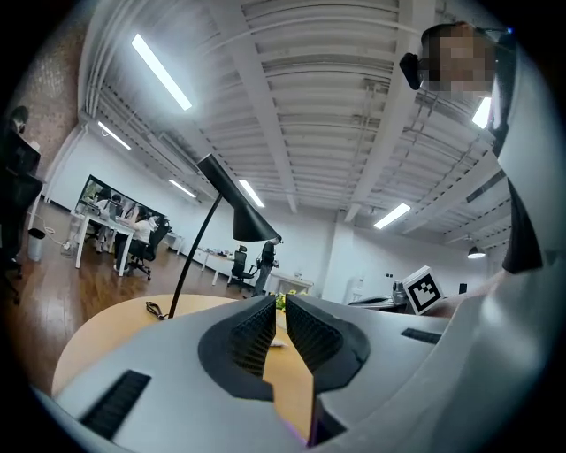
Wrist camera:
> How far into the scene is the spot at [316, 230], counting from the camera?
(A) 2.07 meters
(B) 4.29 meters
(B)
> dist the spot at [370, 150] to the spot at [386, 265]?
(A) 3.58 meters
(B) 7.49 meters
(A)
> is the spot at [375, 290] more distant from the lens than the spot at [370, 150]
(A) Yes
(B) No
(A)
